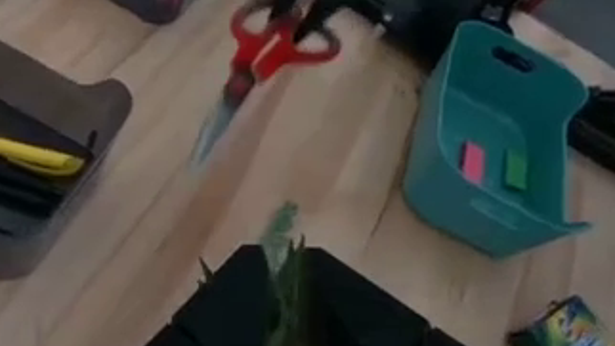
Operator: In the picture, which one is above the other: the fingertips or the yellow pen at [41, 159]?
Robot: The yellow pen at [41, 159].
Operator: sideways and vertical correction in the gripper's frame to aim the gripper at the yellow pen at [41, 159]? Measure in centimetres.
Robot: Left by 14.7 centimetres, down by 8.4 centimetres.
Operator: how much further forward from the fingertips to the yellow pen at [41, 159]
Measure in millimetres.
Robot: 316 millimetres.
